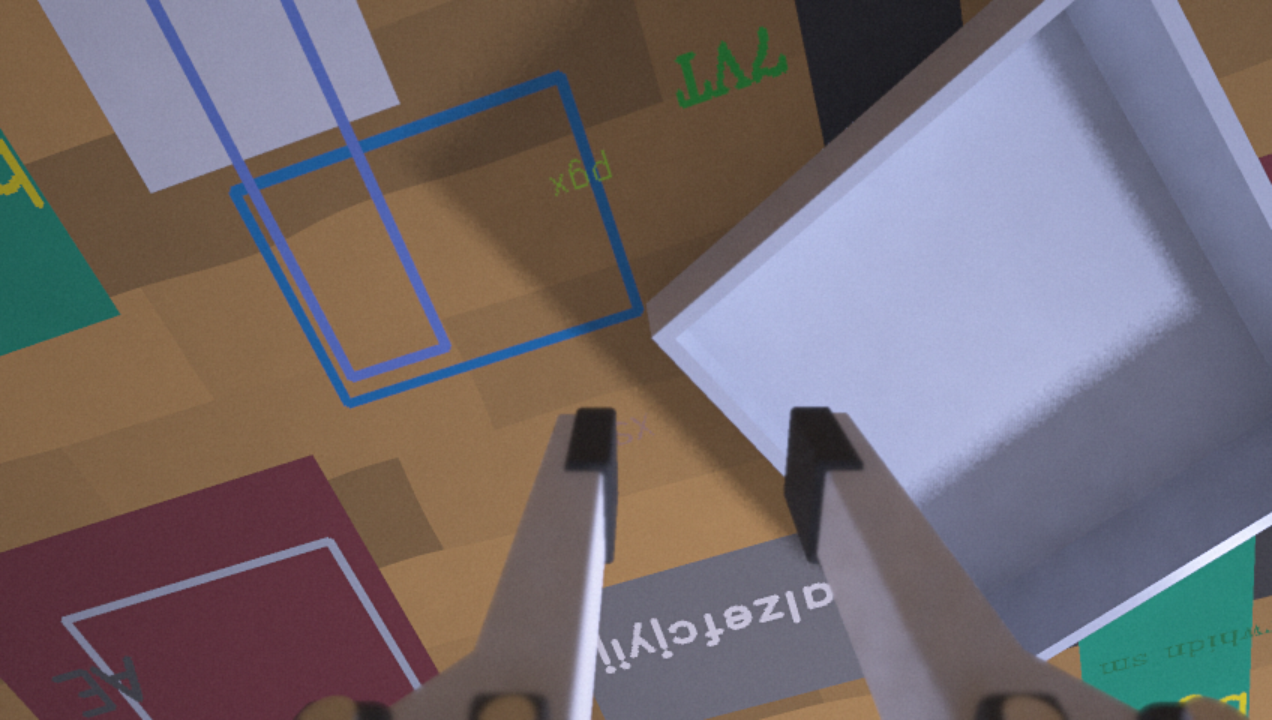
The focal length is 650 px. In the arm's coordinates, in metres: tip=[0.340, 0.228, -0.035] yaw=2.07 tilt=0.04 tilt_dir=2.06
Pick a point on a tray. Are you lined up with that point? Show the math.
Tray: at (1022, 308)
Spot straight below the gripper: (678, 362)
Offset right in the picture ~ 0.099 m
Offset up in the picture ~ 0.004 m
Picture right, in the arm's axes = (cos(yaw), sin(yaw)) = (cos(2.07), sin(2.07)) = (-0.479, 0.878)
Picture up, in the arm's axes = (-sin(yaw), cos(yaw)) = (-0.878, -0.479)
Move = offset right * picture right + offset up * picture up = 0.099 * (-0.479, 0.878) + 0.004 * (-0.878, -0.479) = (-0.051, 0.085) m
New position = tip + move = (0.340, 0.228) + (-0.051, 0.085) = (0.289, 0.313) m
Length of the move = sqrt((-0.051)**2 + 0.085**2) = 0.099 m
Lined up (within 0.02 m)? 0.099 >= 0.02, so no
